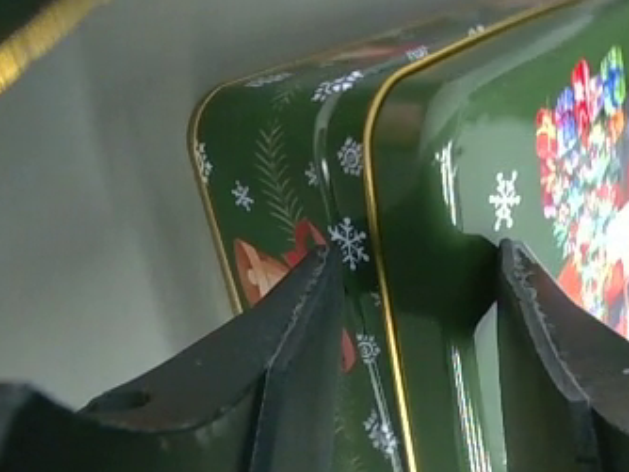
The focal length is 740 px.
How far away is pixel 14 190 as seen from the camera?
149 millimetres

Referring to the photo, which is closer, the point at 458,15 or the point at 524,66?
the point at 524,66

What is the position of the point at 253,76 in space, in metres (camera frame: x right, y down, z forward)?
(-0.015, -0.039, 0.178)

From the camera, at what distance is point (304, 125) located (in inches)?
5.64

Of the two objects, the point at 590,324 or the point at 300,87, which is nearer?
the point at 590,324

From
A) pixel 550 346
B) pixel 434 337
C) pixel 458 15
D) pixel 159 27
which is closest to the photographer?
pixel 550 346

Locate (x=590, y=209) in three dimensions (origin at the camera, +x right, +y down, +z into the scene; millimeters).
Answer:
(70, -6, 179)

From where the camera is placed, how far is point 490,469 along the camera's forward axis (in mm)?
152

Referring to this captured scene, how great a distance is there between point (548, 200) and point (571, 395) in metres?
0.10

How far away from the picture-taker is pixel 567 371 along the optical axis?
0.272ft

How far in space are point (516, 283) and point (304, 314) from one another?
3.6 centimetres

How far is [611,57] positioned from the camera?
182 mm

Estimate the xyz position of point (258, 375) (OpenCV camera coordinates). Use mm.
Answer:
(-6, 16, 87)

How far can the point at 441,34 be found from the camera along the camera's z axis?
18.2 centimetres

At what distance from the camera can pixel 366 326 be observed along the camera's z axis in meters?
0.15

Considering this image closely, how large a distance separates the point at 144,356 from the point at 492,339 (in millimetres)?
78

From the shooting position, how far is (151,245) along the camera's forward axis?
0.17m

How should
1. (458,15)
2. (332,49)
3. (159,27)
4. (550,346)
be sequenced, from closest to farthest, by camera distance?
(550,346) < (159,27) < (332,49) < (458,15)

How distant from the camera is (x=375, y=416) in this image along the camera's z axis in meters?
0.15

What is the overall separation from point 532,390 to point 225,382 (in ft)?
0.13

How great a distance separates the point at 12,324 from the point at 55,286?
10 mm

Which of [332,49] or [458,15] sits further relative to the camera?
[458,15]

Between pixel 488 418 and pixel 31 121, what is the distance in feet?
0.35
